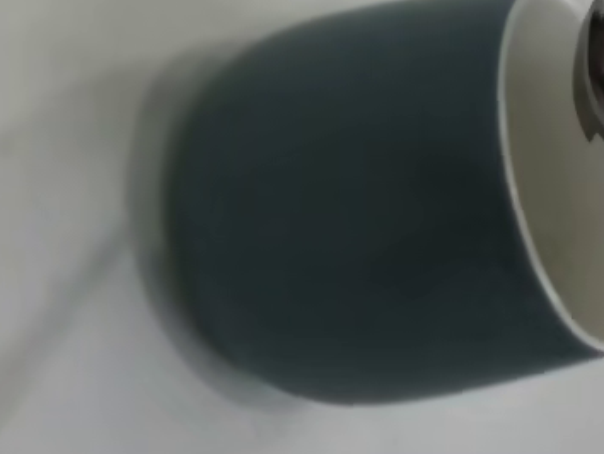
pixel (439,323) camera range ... 204 mm
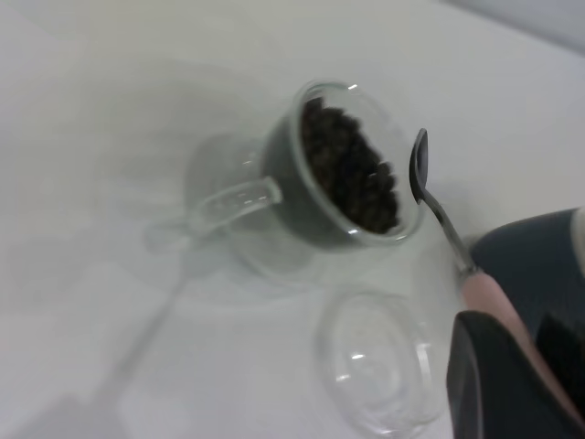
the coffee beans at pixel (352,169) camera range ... 282 mm
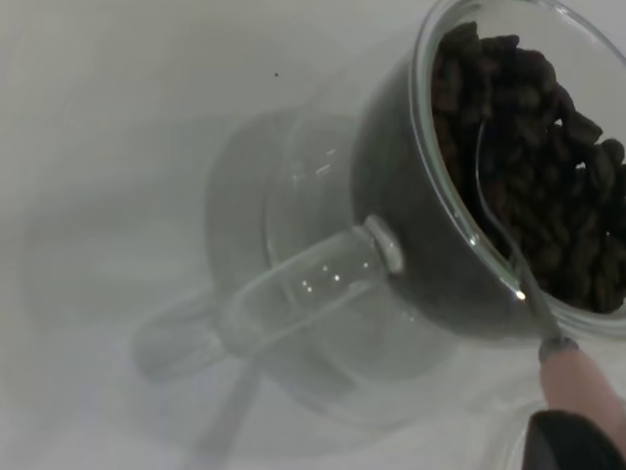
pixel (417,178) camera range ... 180 mm
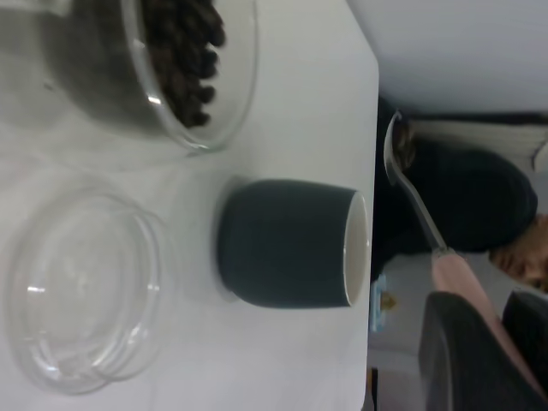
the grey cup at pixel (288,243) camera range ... 327 mm
